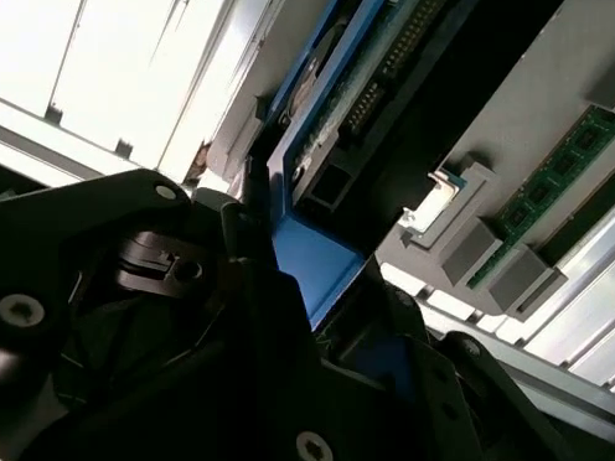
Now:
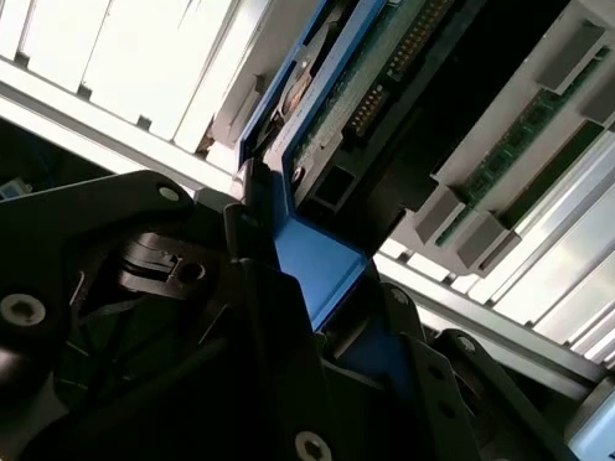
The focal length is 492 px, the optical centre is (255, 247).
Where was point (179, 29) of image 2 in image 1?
[162, 41]
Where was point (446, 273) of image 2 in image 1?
[472, 311]
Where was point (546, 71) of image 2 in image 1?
[597, 86]
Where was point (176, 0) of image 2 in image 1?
[158, 7]
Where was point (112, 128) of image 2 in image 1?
[86, 156]
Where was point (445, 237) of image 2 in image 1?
[479, 278]
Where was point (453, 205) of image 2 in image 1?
[488, 241]
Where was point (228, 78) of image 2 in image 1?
[222, 97]
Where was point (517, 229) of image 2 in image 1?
[561, 267]
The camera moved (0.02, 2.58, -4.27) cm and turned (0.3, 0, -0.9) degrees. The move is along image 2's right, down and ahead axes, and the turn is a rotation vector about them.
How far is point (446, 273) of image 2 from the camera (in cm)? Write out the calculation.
Same point in image 1: (472, 311)
Lens distortion: small
With the camera's turn undone = (472, 311) rotated by (-0.3, 0, 0.9) degrees = (471, 317)
Shift in y = 317 - 273 = 44 px
Pixels from centre = 317 - 247 = 70 px
Depth = (focal length * move down - pixels from centre * move ahead) / shift = (492 * 2.58 - 70 * (-4.27)) / 44 = (1269.36 - (-298.9)) / 44 = 1568.26 / 44 = 35.6 cm
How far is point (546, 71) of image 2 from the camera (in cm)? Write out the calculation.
Same point in image 1: (597, 86)
Lens distortion: small
With the camera's turn undone = (597, 86) rotated by (-0.3, 0, 0.9) degrees = (599, 94)
Shift in x = 599 - 546 = 53 px
Pixels from centre = 599 - 255 = 344 px
Depth = (focal length * move right - pixels from centre * move ahead) / shift = (492 * 0.02 - 344 * (-4.27)) / 53 = (9.84 - (-1468.88)) / 53 = 1478.72 / 53 = 27.9 cm
